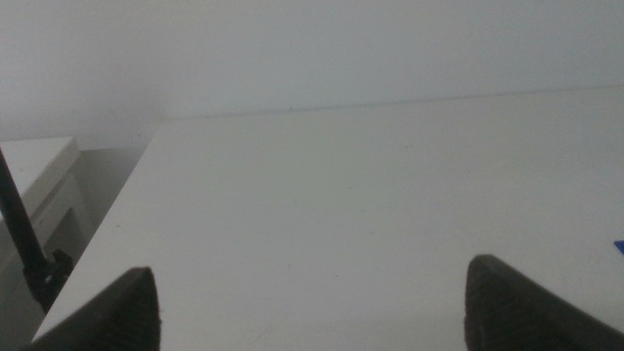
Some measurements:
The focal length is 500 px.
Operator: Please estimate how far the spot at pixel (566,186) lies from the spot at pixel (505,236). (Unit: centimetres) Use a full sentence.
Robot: In the real scene, the spot at pixel (566,186) and the spot at pixel (505,236) are separated by 9.7 cm, point to point.
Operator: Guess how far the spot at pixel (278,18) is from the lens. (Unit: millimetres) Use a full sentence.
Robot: Along the camera's viewing axis, the spot at pixel (278,18) is 585 mm out.
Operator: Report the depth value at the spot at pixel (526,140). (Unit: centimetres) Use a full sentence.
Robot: The spot at pixel (526,140) lies at roughly 52.2 cm from the camera.
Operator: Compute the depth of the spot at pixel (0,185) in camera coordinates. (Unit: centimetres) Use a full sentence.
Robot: The spot at pixel (0,185) appears at a camera distance of 42.3 cm.
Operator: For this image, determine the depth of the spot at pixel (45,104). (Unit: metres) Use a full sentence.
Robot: Looking through the camera, the spot at pixel (45,104) is about 0.642 m away.
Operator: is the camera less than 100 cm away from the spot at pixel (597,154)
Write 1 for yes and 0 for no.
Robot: 1
